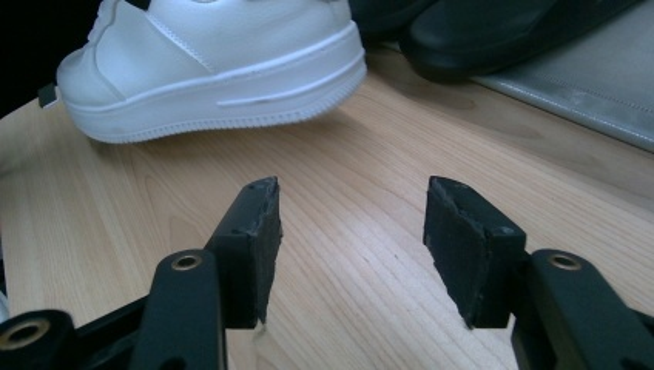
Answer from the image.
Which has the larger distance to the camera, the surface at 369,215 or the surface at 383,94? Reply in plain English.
The surface at 383,94 is further.
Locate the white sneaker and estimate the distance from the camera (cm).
215,62, 20 centimetres
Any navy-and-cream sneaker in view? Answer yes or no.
No.
